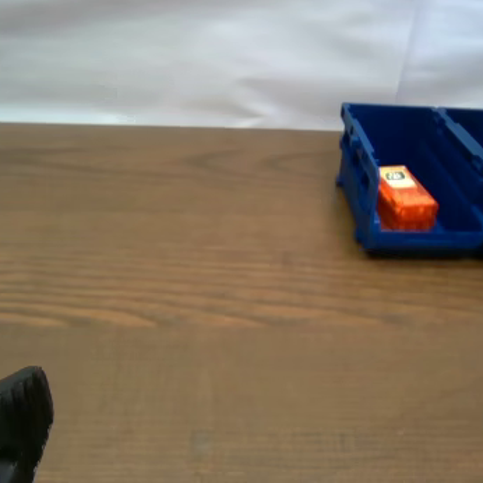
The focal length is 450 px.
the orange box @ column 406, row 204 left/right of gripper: right
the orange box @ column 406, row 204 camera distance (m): 0.373
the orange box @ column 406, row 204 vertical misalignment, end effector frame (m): 0.072 down
